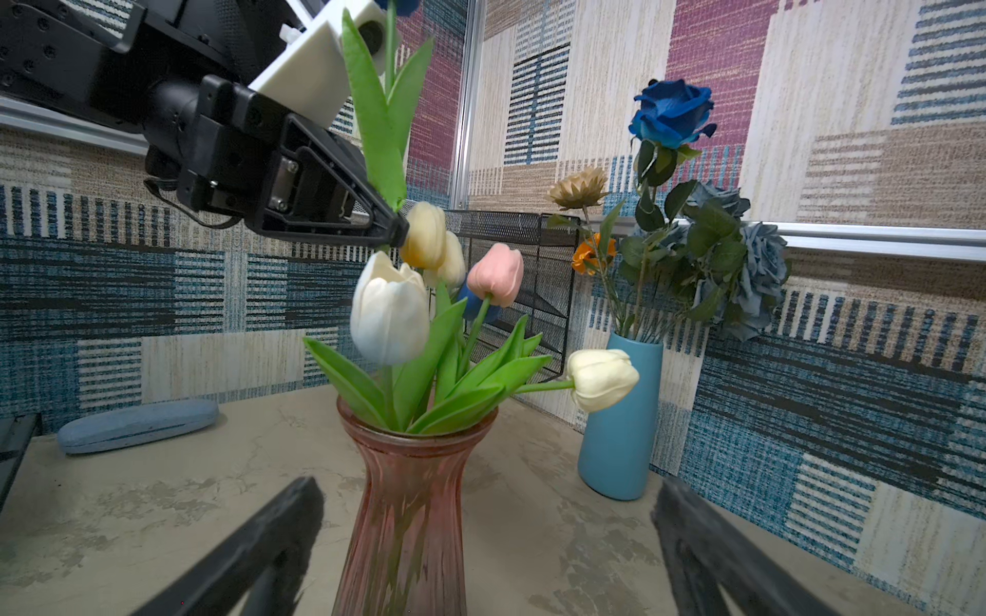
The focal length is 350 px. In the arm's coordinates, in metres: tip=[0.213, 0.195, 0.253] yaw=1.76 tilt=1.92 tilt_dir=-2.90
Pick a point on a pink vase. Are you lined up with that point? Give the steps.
Pink vase: pixel (416, 480)
Spot straight below the gripper: below the picture
Offset right in the picture ≈ -0.030 m
Offset up in the picture ≈ 0.092 m
Picture right, in the arm's axes = (cos(yaw), sin(yaw)) = (cos(1.76), sin(1.76)) = (-0.188, 0.982)
Picture up, in the arm's axes = (-sin(yaw), cos(yaw)) = (-0.982, -0.188)
Move = offset right × picture right + offset up × picture up = -0.030 × (-0.188, 0.982) + 0.092 × (-0.982, -0.188) = (-0.085, -0.047) m
Target = tip + move = (0.213, 0.195) + (-0.085, -0.047) = (0.128, 0.148) m
Distance to move = √((-0.085)² + (-0.047)²) = 0.097 m
Lined up (within 0.02 m)? 0.097 ≥ 0.02, so no
